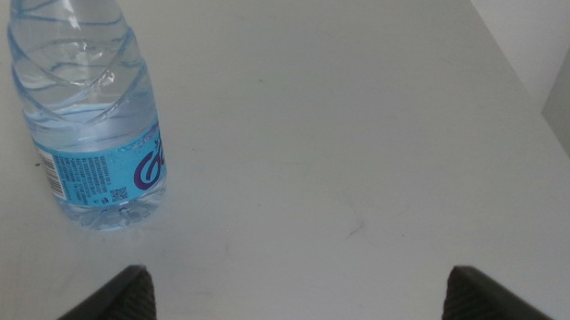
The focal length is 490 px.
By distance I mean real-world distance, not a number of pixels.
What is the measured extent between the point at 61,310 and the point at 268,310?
0.340 ft

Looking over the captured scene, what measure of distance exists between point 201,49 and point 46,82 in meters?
0.25

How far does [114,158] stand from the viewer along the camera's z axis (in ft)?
0.82

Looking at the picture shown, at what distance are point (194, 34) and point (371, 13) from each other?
198mm

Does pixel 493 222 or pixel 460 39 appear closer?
pixel 493 222

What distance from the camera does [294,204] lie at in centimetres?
31.3

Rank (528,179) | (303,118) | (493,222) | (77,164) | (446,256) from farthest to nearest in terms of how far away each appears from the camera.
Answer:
(303,118) → (528,179) → (493,222) → (446,256) → (77,164)

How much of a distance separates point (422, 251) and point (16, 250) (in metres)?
0.23

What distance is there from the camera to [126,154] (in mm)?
253

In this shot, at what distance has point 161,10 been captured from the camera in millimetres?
520

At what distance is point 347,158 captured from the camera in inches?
13.83

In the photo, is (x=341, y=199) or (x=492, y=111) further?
(x=492, y=111)

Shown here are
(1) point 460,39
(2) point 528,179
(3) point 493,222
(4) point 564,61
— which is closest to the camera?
(3) point 493,222

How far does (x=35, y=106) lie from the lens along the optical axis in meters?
0.23

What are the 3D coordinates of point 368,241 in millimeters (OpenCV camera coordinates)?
(50, 48, 294)

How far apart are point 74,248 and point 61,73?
0.350 ft

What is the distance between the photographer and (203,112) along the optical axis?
0.38m

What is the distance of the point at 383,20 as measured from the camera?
53.5 cm

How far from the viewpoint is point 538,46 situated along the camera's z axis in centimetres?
64.9

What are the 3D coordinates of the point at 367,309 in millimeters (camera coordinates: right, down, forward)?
(43, 78, 257)

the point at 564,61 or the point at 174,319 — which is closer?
the point at 174,319

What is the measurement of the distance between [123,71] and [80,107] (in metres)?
0.03

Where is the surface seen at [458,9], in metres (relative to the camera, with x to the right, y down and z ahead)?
(0.197, -0.172, 0.570)
